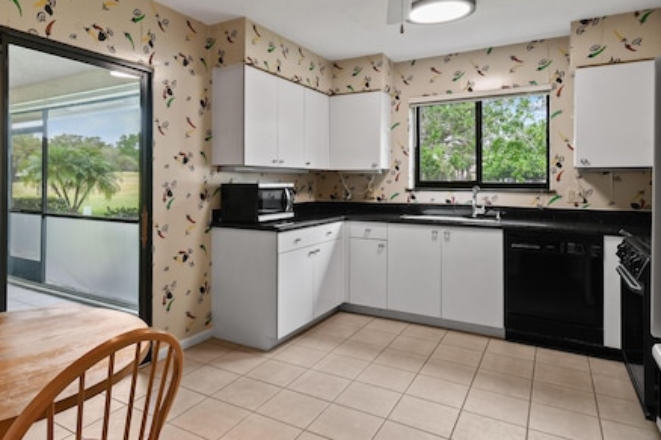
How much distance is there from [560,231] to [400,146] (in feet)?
5.68

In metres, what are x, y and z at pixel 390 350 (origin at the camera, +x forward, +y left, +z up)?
(3.41, -0.42, -0.95)

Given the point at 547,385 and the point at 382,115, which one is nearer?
the point at 547,385

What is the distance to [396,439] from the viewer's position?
2286mm

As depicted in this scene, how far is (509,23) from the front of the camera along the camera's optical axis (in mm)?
3537

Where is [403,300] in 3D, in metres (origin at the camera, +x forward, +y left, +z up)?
(3.99, -0.61, -0.68)

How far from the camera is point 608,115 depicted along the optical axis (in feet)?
11.5

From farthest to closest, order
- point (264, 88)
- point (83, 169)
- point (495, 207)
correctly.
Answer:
point (495, 207), point (264, 88), point (83, 169)

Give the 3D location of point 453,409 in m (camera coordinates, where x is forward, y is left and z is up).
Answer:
(2.61, -0.65, -1.03)

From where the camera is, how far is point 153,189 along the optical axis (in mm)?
2921

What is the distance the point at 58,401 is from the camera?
1030 millimetres

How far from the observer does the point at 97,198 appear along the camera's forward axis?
2.98 m

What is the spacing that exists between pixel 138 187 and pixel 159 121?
0.49 m

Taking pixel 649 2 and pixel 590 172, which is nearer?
pixel 649 2

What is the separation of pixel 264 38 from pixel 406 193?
83.4 inches

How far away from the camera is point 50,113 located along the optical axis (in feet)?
8.63

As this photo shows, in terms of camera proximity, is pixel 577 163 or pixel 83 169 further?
pixel 577 163

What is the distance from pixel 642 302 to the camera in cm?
256

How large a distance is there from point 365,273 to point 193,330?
160cm

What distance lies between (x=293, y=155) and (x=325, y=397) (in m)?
2.06

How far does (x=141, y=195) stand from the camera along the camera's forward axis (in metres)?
2.92

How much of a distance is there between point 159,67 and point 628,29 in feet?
11.3

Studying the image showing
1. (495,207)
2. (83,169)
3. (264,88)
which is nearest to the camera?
(83,169)
